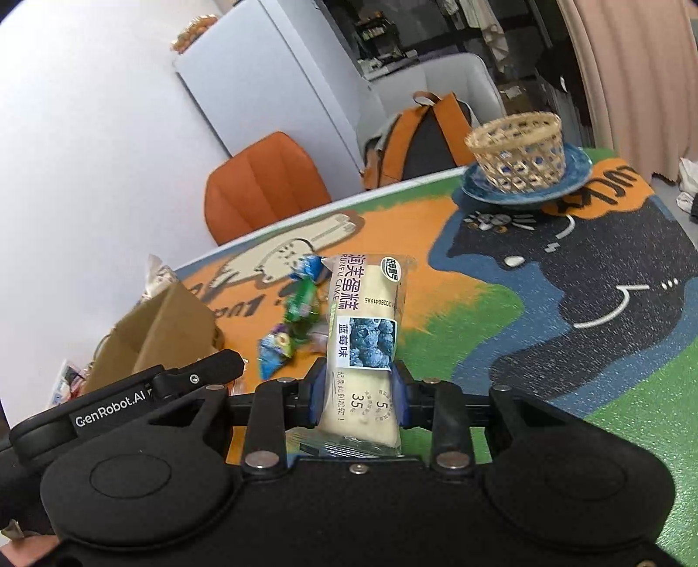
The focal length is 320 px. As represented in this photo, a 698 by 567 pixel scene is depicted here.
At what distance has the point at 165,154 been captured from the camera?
97.8cm

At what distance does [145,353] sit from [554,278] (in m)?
0.360

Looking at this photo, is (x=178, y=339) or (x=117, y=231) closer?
(x=178, y=339)

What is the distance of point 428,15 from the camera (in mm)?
2174

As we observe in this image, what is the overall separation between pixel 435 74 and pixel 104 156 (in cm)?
105.7

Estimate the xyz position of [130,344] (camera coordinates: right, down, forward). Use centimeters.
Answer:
(-32.9, 8.2, 38.3)

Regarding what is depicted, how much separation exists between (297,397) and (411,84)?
0.947 meters

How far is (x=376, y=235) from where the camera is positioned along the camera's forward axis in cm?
42.1

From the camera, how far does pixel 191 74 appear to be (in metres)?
0.975

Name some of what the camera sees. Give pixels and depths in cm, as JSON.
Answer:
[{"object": "long blueberry cake pack", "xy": [364, 331], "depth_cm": 14.0}]

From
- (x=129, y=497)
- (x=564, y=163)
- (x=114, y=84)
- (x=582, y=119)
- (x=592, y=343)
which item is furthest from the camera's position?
(x=582, y=119)

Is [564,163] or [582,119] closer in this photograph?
[564,163]

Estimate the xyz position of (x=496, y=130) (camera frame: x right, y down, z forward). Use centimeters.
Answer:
(17.2, -19.7, 34.7)

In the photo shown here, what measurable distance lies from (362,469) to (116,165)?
1187mm

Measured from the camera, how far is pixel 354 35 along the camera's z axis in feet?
7.685

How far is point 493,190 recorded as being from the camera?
0.320 m

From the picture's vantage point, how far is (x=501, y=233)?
12.05 inches

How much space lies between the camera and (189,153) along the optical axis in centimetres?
107.7
